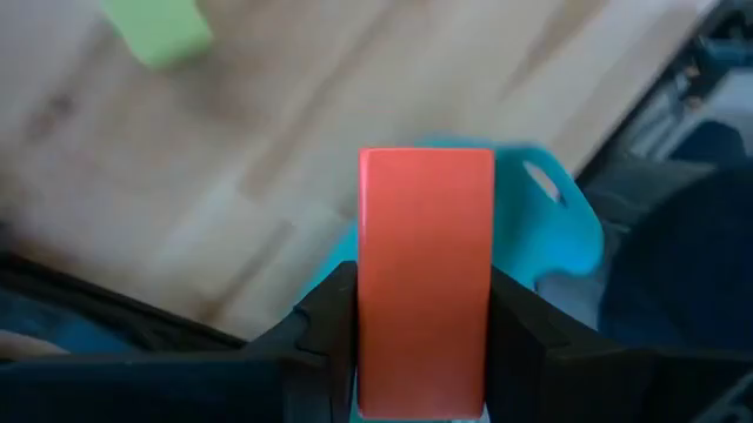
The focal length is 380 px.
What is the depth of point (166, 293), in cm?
22.5
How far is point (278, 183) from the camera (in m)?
0.23
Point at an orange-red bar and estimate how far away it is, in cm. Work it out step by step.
Position in the image: (425, 186)
Edge pixels: (358, 283), (488, 284)
Size in the image = √((488 − 358)² + (284 − 283)²) = 130 px
Physical size ≈ 2.8 cm
Depth = focal length × physical size / size in the image = 380 × 2.8 / 130 = 8.2 cm
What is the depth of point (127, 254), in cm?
20.6
